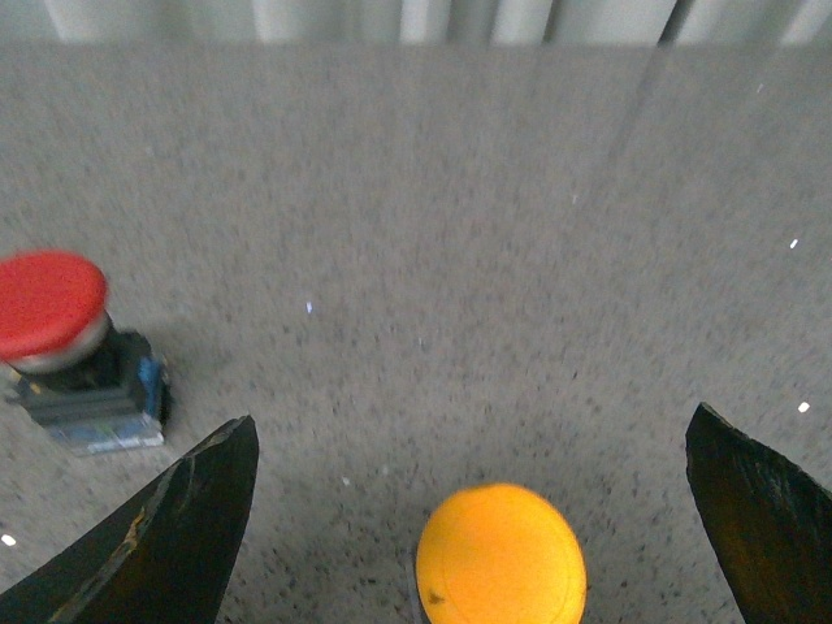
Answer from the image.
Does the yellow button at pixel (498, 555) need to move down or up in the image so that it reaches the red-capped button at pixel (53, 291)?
up
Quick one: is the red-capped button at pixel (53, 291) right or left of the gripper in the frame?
left
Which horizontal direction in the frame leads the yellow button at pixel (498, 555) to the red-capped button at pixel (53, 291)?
left
